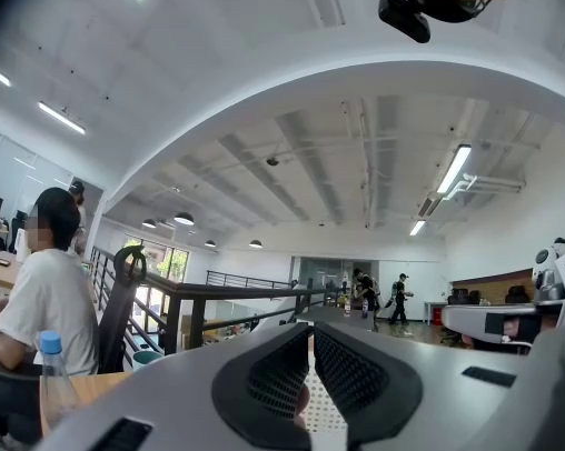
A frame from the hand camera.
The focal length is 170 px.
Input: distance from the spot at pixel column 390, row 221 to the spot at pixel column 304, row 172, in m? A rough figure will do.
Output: 3.40 meters
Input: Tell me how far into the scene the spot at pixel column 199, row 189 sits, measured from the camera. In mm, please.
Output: 5231 millimeters
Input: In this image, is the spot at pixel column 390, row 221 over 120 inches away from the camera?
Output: yes
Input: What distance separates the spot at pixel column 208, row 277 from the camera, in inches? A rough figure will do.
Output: 265 inches
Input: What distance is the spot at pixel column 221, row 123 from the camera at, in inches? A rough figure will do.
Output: 47 inches
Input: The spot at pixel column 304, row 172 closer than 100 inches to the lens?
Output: no
